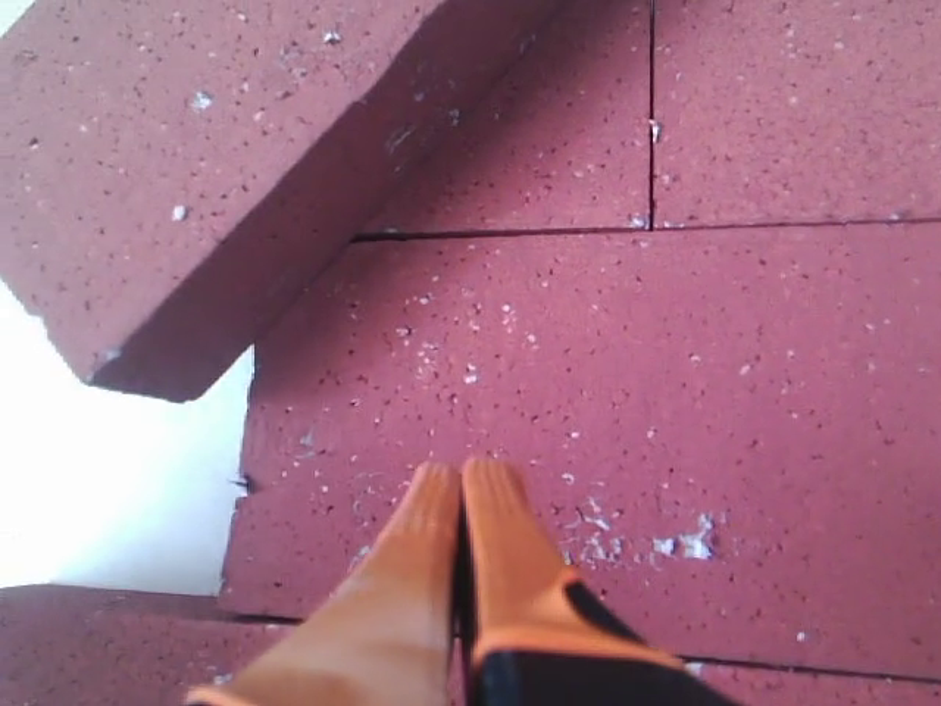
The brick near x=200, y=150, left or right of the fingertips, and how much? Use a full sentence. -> In the left-right direction, the brick near x=200, y=150 is displaced from the claw by 75 millimeters to the left.
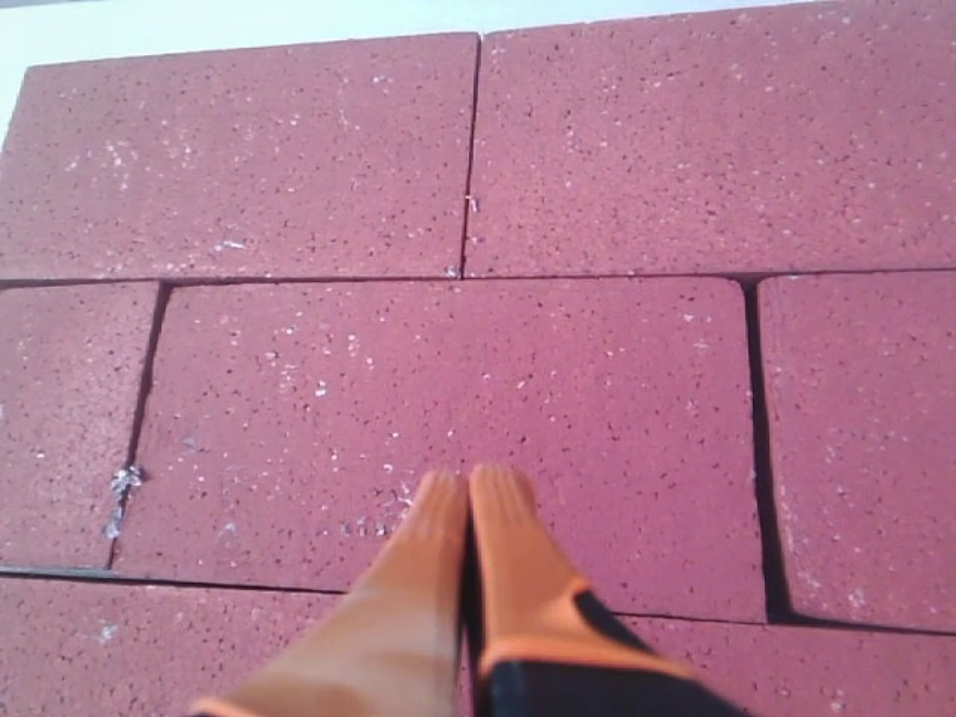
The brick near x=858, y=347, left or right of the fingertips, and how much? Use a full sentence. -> In the left-right direction, the brick near x=858, y=347 is displaced from the claw by 133 millimeters to the right.
